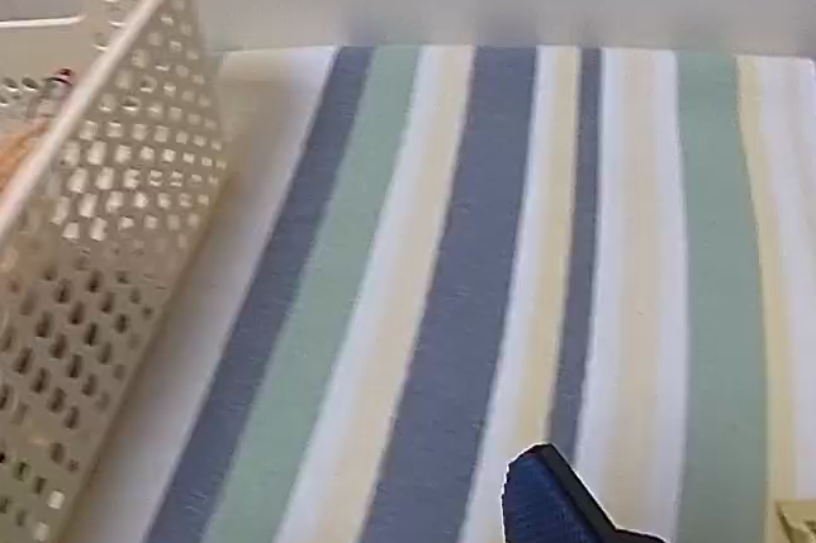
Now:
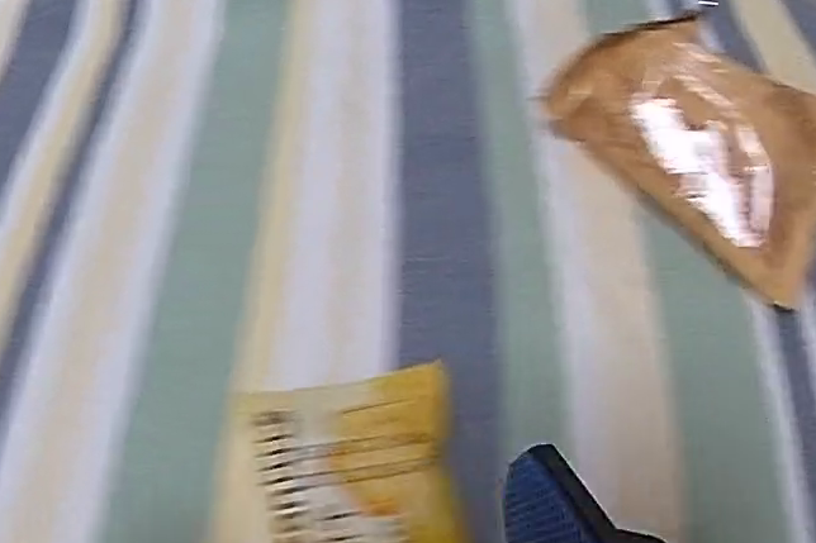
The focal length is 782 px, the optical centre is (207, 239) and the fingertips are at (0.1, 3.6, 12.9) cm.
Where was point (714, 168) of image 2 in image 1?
out of view
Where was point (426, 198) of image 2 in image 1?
out of view
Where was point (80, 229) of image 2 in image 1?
[598, 327]
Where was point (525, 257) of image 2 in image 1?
out of view
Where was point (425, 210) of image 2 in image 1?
out of view
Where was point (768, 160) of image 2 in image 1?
out of view
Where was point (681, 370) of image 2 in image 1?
out of view
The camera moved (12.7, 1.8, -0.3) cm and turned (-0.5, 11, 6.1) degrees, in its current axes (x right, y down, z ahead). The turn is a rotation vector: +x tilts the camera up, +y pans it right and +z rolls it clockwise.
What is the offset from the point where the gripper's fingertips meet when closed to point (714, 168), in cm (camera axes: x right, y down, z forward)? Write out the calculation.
Match in image 1: out of view, so can't triangulate
Depth by eye ≈ 20.1 cm
Right of the camera ≈ 15.4 cm
Down from the camera ≈ -2.2 cm
From the fingertips = (right, down, depth) - fingertips = (15.4, -2.2, 20.1) - (0.1, 3.6, 12.9) = (15.3, -5.8, 7.2) cm
Between the fingers? no
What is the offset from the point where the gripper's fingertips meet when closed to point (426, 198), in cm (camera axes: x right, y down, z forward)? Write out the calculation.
Match in image 1: out of view, so can't triangulate
Depth by eye ≈ 23.8 cm
Right of the camera = (x - centre x) × depth / focal length = (426 - 207) × 23.8 / 782 = 6.7 cm
Down from the camera = (y - centre y) × depth / focal length = (198 - 239) × 23.8 / 782 = -1.2 cm
From the fingertips = (right, down, depth) - fingertips = (6.7, -1.2, 23.8) - (0.1, 3.6, 12.9) = (6.6, -4.8, 10.9) cm
Between the fingers? no
